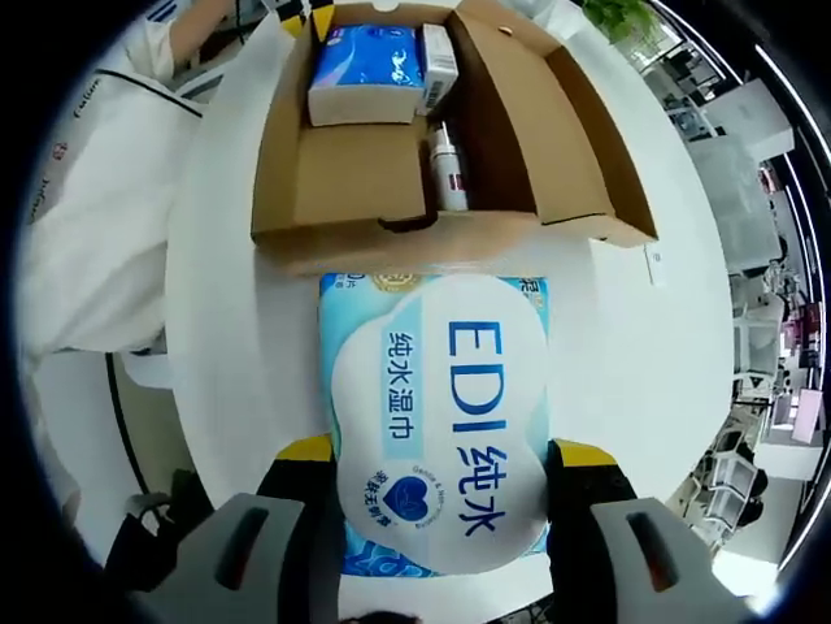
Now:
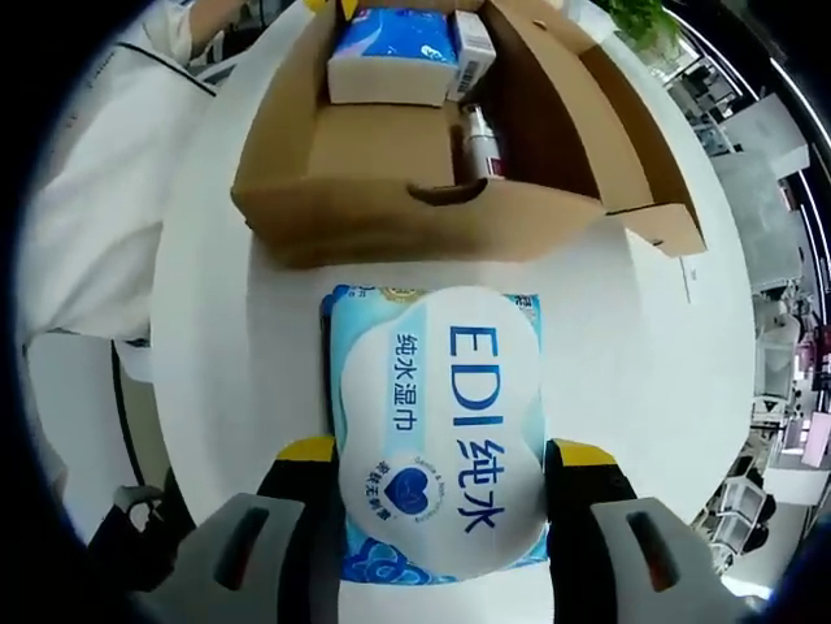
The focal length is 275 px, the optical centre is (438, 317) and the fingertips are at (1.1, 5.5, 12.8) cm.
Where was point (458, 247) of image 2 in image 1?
[428, 256]
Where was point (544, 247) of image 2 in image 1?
[501, 251]
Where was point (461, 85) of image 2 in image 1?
[428, 101]
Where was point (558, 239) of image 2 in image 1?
[511, 245]
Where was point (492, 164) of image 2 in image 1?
[455, 179]
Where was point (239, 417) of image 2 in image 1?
[247, 416]
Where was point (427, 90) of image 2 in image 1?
[397, 110]
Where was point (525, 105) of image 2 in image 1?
[482, 124]
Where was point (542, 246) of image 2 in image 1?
[498, 250]
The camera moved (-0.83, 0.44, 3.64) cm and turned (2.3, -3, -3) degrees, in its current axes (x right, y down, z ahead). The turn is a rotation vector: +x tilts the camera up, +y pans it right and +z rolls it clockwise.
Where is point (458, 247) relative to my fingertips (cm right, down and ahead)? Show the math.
In image 1: (428, 256)
Lens distortion: small
Without the rotation = (428, 256) rotated by (-2.3, 3, 3) degrees = (445, 267)
Parallax in y = 267 − 247 = 20 px
Pixels from centre = 267 − 317 = -50 px
Depth = (focal length × move down − pixels from centre × move ahead) / parallax = (275 × 0.44 − (-50) × 3.64) / 20 = (121 − (-182)) / 20 = 303 / 20 = 15.2 cm
Right of the camera = (x − centre x) × depth / focal length = (458 − 438) × 15.2 / 275 = 1.1 cm
Down from the camera = (y − centre y) × depth / focal length = (247 − 317) × 15.2 / 275 = -3.9 cm
From the fingertips = (right, down, depth) − fingertips = (1.1, -3.9, 15.2) − (1.1, 5.5, 12.8) = (0.0, -9.4, 2.4) cm
Would the fingertips close on that exact spot? no
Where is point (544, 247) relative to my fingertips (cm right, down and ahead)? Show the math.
In image 1: (501, 251)
Lens distortion: too large to triangulate
Estimated depth ≈ 15.3 cm
Right of the camera ≈ 6.4 cm
Down from the camera ≈ -4.2 cm
From the fingertips = (right, down, depth) − fingertips = (6.4, -4.2, 15.3) − (1.1, 5.5, 12.8) = (5.3, -9.7, 2.5) cm
Would the fingertips close on that exact spot? no
